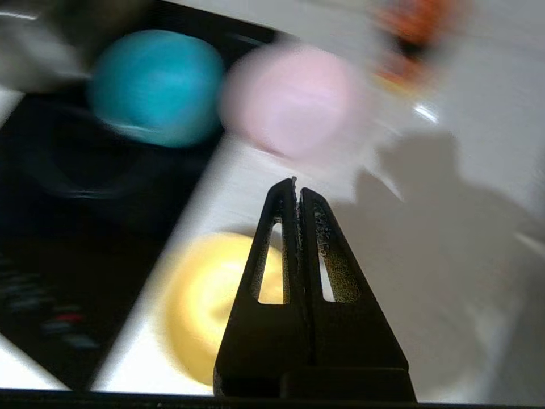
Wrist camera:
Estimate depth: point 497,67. Close to 38.2 cm.
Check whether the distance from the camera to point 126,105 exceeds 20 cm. yes
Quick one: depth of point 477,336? 30.5 cm.
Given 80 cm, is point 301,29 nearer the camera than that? yes
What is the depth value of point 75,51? 38.3 cm or so.
